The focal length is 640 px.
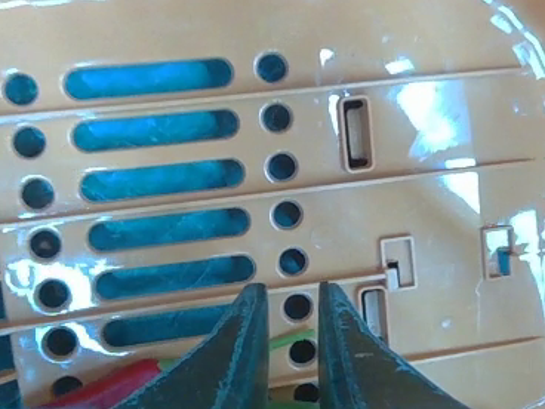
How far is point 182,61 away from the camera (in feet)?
0.661

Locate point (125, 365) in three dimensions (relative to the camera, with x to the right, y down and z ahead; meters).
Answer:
(-0.047, 0.051, 0.205)

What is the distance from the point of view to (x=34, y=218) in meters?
0.197

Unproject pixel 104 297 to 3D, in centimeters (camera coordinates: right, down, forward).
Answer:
(-5.3, 3.0, 20.6)

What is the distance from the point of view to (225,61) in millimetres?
204

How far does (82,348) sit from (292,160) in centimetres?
9.1

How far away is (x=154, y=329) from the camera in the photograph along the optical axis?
8.23 inches

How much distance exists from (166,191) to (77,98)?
3.9 cm

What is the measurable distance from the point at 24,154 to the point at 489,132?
0.496 feet

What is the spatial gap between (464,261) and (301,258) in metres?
0.057

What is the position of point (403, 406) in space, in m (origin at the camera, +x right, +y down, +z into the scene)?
(0.016, 0.025, 0.078)

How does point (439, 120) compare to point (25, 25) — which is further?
point (439, 120)

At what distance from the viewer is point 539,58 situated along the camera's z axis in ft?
0.705

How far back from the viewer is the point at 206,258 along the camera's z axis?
0.686ft

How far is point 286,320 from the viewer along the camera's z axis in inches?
8.40

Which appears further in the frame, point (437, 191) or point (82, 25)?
point (437, 191)

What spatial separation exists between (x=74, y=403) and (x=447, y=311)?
126 millimetres

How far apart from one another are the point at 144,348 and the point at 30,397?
3.8cm

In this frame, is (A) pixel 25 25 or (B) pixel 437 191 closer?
(A) pixel 25 25

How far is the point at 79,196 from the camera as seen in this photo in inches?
7.92

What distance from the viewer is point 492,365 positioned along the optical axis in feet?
0.735
